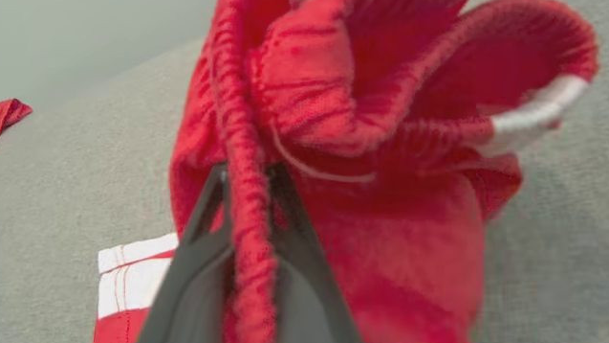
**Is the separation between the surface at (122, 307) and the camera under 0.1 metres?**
Nope.

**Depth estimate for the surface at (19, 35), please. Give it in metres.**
0.763

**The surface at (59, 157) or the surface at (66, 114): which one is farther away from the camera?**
surface at (66, 114)

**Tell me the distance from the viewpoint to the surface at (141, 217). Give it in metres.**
0.285

